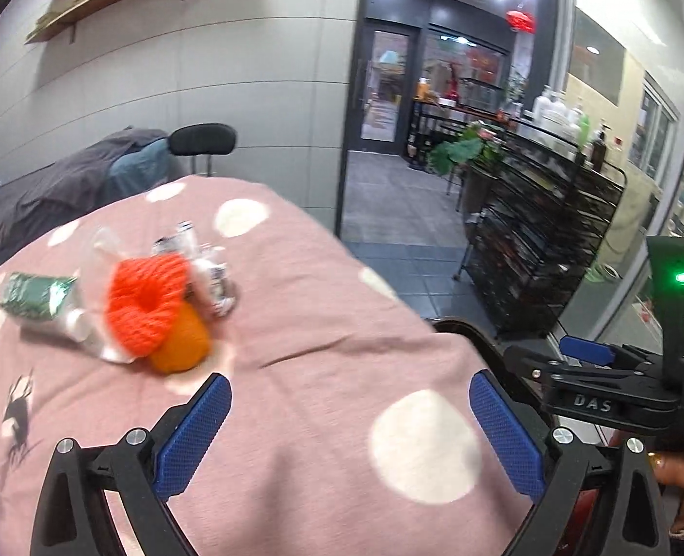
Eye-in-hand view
est. distance the surface at (311, 142) to the surface at (585, 186) ... 109.7 cm
est. distance the surface at (151, 423) to the surface at (470, 188) ... 218.9 cm
est. distance the surface at (275, 391) to the surface at (367, 215) ... 227.0 cm
estimated depth of the surface at (311, 142) ... 119.6 cm
